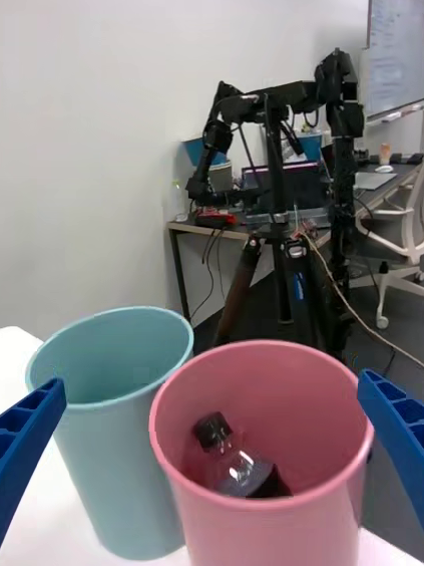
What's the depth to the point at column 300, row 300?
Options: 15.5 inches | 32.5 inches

32.5 inches

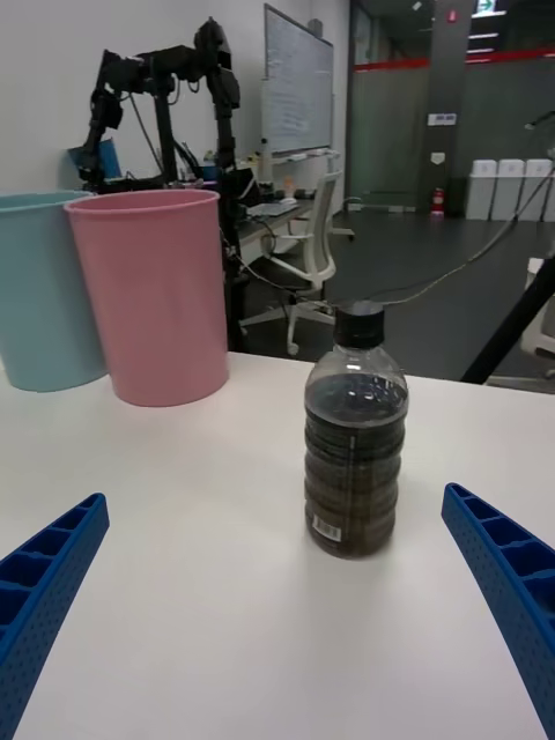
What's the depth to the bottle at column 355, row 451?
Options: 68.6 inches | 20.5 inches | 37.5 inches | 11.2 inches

11.2 inches

